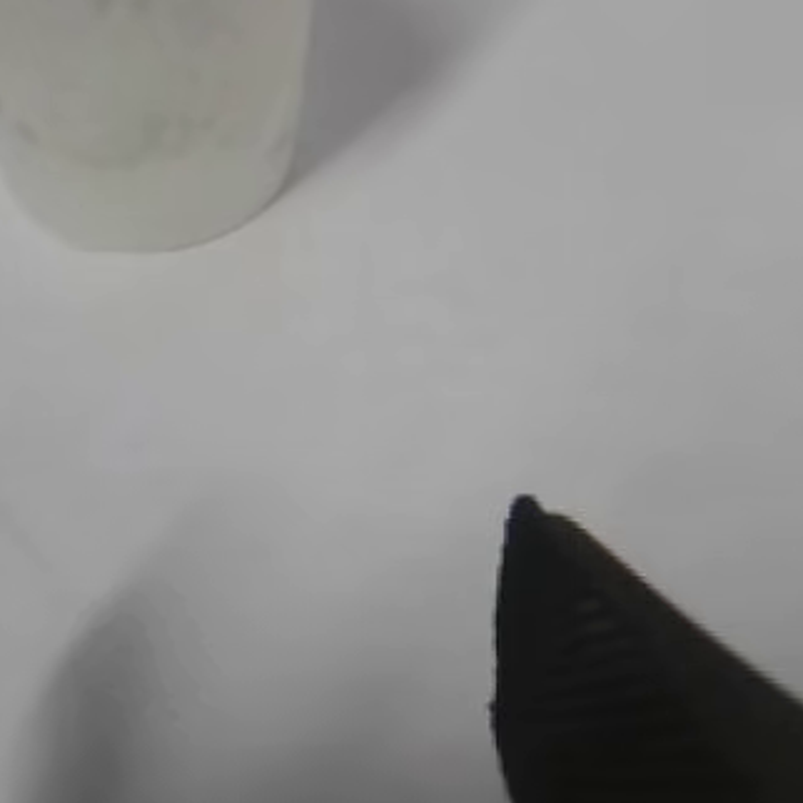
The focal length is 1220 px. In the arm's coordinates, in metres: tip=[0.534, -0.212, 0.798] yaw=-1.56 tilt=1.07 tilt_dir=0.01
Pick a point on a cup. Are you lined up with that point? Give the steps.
Cup: at (133, 23)
Where the gripper would land if it went straight down: (217, 765)
Error right in the picture ~ -0.010 m
Error up in the picture ~ 0.076 m
Picture right, in the arm's axes = (cos(yaw), sin(yaw)) = (cos(-1.56), sin(-1.56)) = (0.011, -1.000)
Picture up, in the arm's axes = (-sin(yaw), cos(yaw)) = (1.000, 0.011)
Move = error right * picture right + error up * picture up = -0.010 * (0.011, -1.000) + 0.076 * (1.000, 0.011) = (0.076, 0.011) m
Goal = tip + move = (0.534, -0.212) + (0.076, 0.011) = (0.610, -0.201) m
Distance to move = sqrt(0.076**2 + 0.011**2) = 0.077 m
Lined up (within 0.02 m)? 0.077 >= 0.02, so no
